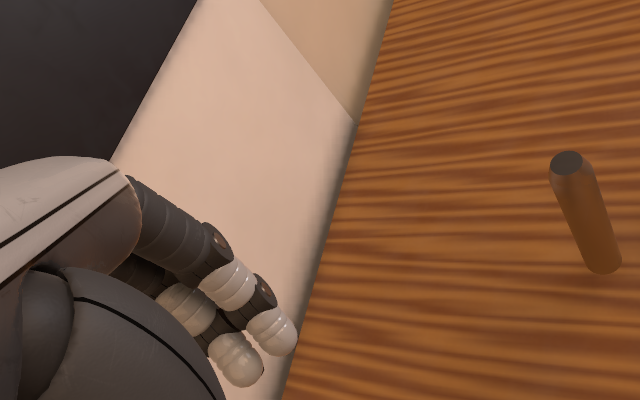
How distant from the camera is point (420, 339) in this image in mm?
534

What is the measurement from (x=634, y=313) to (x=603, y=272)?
0.050m

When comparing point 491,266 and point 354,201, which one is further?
point 354,201

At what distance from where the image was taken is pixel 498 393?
1.524ft

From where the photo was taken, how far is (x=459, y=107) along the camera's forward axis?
68.0 centimetres

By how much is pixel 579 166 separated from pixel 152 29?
15.46 inches

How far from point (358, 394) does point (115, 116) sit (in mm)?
361

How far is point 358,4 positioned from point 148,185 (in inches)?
22.62

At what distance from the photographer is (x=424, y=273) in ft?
1.881

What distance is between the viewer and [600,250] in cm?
40.2

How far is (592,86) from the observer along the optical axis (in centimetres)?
58.5

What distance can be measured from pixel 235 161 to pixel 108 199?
482mm

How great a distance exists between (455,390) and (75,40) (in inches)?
18.02

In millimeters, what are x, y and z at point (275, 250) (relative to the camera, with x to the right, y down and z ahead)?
(-54, 61, 631)

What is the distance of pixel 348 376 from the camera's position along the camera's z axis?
55.6 centimetres

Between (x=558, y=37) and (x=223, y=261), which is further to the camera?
(x=558, y=37)

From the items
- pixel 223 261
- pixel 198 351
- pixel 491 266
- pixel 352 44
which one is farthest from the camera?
pixel 352 44

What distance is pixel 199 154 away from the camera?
0.546 meters

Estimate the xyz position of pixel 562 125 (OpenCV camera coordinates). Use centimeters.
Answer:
(27.0, -8.3, 57.9)

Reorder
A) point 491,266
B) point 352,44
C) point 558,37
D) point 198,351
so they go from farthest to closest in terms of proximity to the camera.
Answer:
point 352,44 > point 558,37 > point 491,266 > point 198,351

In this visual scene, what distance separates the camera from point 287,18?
2.420 ft

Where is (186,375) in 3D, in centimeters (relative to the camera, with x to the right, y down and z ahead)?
(-2.2, 3.0, 8.7)
